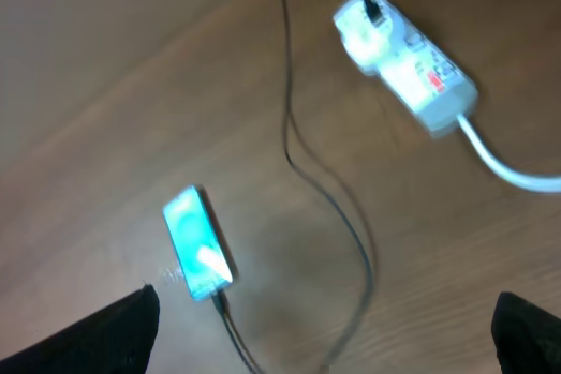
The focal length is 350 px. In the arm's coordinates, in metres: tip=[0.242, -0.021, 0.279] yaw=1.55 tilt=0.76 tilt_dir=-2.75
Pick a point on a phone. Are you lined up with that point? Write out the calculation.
Phone: pixel (198, 243)
Where the gripper would land, going straight down: (427, 281)
Gap right in the image ~ -0.296 m
Gap up in the image ~ 0.044 m
Image right, in the arm's axes = (cos(yaw), sin(yaw)) = (cos(1.55), sin(1.55)) = (0.021, 1.000)
Image up, in the arm's axes = (-sin(yaw), cos(yaw)) = (-1.000, 0.021)
Move = gap right * image right + gap up * image up = -0.296 * (0.021, 1.000) + 0.044 * (-1.000, 0.021) = (-0.050, -0.295) m
Target = tip + move = (0.242, -0.021) + (-0.050, -0.295) = (0.192, -0.316) m
Distance to move = sqrt((-0.050)**2 + (-0.295)**2) = 0.299 m
Lined up (within 0.02 m)? 0.299 >= 0.02, so no
